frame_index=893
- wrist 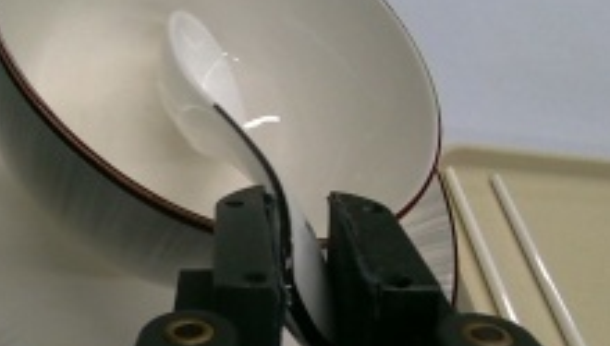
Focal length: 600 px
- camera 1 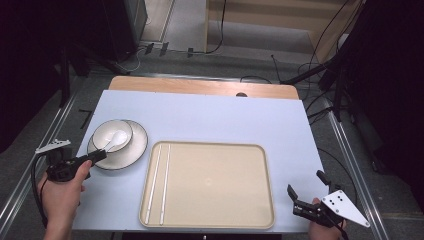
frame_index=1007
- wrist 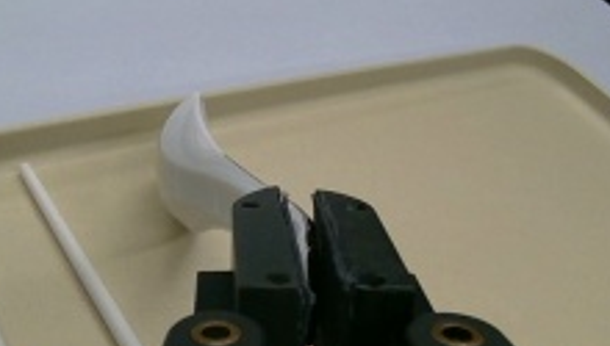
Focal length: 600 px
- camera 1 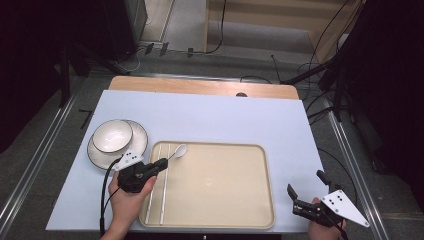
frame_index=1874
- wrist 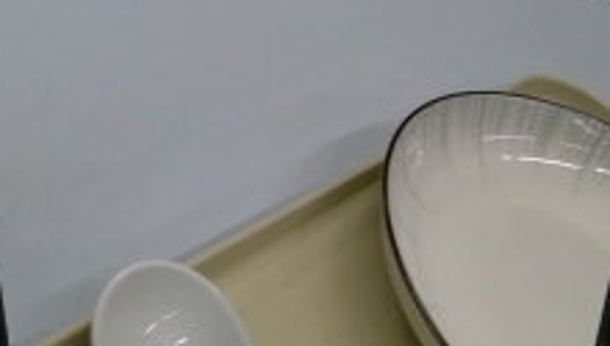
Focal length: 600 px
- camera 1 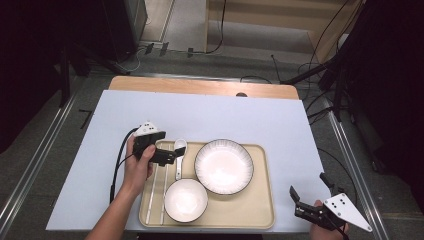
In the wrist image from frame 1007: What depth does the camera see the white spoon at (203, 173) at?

Around 16.8 centimeters.

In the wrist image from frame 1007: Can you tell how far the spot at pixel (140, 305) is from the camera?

The camera is 16.8 centimeters from the spot at pixel (140, 305).

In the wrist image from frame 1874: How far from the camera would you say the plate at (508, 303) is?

It's about 23.0 centimeters away.

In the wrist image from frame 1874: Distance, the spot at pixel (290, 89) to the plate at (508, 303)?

About 13.0 centimeters.

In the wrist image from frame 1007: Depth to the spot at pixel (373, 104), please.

Roughly 29.0 centimeters.

